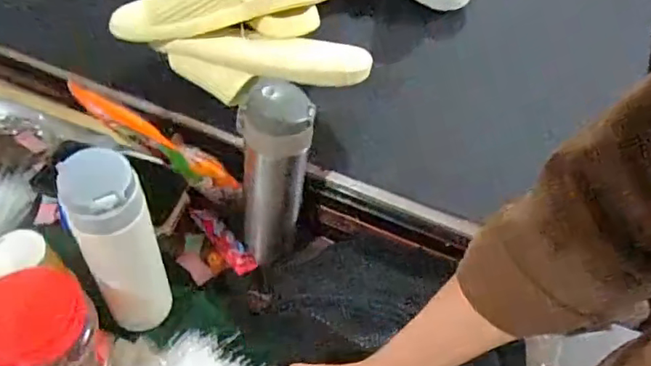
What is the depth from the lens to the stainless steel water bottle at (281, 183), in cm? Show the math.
Edge pixels: (282, 81), (259, 265)
Physical size across the view ≈ 19.5 cm
Size in pixels = √((282 - 259)² + (265 - 81)²) = 185 px
Focal length ≈ 560 px
Distance = focal length · physical size / size in pixels = 560 · 19.5 / 185 = 59.0 cm
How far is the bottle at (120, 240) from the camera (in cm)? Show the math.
Edge pixels: (82, 149), (155, 327)
Physical size across the view ≈ 17.8 cm
Size in pixels = √((155 - 82)² + (327 - 149)²) = 192 px
Distance = focal length · physical size / size in pixels = 560 · 17.8 / 192 = 51.9 cm
